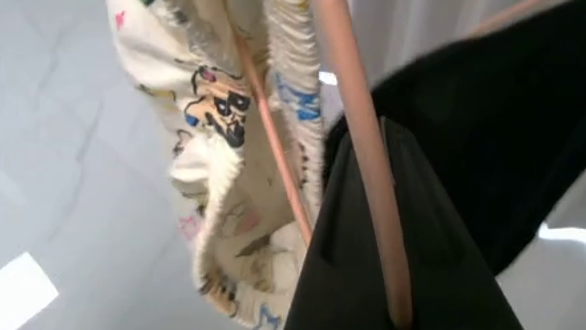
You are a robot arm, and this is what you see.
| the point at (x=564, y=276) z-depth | 1.18m |
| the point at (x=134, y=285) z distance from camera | 1.23m |
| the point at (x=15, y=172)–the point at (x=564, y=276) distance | 1.71m |
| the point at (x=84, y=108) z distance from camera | 1.56m |
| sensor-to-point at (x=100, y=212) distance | 1.35m |
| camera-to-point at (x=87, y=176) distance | 1.42m |
